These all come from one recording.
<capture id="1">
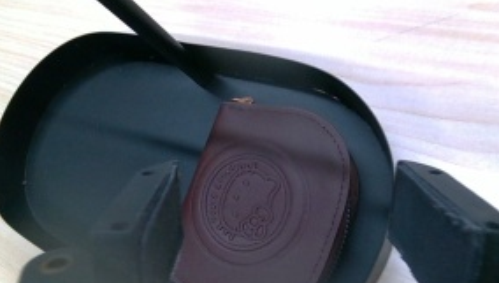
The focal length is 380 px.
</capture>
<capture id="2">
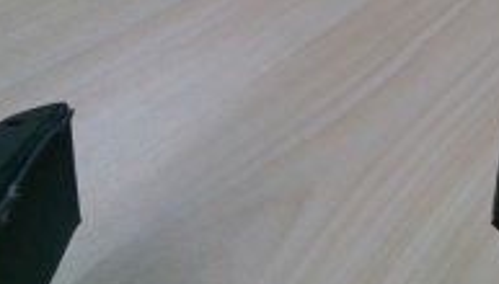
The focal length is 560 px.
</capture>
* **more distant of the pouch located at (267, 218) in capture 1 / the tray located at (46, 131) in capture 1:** the tray
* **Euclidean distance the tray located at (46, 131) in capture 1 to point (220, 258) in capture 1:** 8.4in
